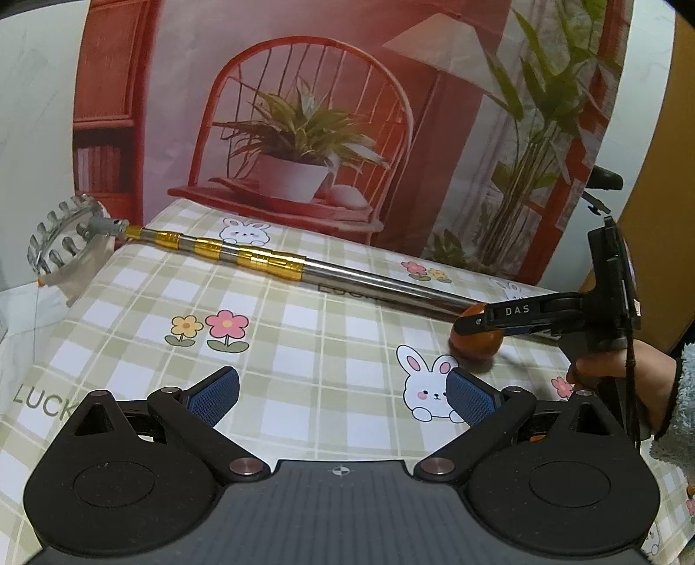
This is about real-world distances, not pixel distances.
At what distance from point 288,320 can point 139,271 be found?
0.583 feet

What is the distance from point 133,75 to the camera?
1.355 ft

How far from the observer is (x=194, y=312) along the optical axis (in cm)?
28.8

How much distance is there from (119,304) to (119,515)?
28.9cm

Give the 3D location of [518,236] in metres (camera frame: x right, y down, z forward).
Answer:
(0.433, -0.139, 0.703)

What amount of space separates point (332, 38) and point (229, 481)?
612mm

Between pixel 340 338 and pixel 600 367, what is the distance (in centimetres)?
25.1

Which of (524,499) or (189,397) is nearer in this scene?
(524,499)

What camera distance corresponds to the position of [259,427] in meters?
0.217

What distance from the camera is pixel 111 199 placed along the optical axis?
55.4cm

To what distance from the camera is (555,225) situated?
687 mm

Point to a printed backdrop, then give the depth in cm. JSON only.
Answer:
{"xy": [304, 131], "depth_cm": 54.0}

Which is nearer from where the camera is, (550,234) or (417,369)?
(417,369)

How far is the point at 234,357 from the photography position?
26.1cm

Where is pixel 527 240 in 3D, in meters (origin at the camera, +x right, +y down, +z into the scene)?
(0.462, -0.133, 0.708)

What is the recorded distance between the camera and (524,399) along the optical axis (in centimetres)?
8.6

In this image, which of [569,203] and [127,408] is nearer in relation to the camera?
[127,408]

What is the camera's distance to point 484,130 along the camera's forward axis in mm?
552
